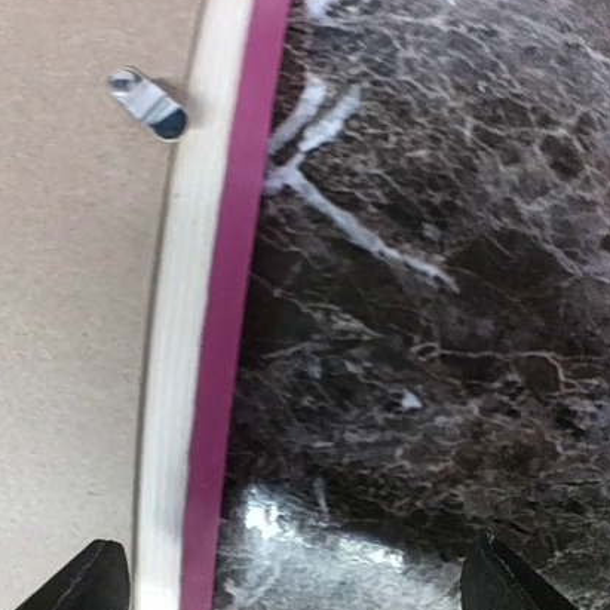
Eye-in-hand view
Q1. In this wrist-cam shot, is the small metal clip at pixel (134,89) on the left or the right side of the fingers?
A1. left

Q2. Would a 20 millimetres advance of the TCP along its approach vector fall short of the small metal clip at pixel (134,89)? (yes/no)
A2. yes

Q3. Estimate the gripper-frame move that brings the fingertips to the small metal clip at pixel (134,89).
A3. 35 millimetres to the left; 88 millimetres up; 47 millimetres forward

